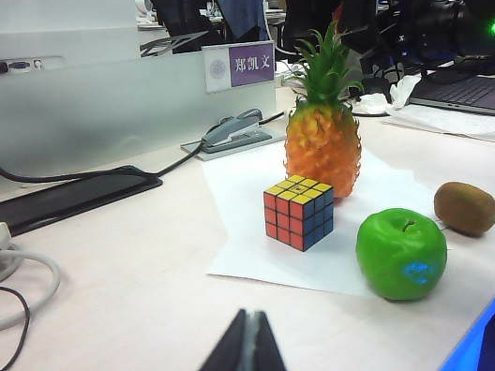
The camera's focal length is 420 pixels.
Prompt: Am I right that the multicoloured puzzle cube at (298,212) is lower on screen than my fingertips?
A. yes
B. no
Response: B. no

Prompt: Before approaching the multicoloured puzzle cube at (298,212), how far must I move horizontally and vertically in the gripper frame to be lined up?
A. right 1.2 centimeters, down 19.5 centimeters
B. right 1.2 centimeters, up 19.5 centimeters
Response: A. right 1.2 centimeters, down 19.5 centimeters

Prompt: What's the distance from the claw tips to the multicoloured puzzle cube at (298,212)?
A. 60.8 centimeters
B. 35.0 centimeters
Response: B. 35.0 centimeters

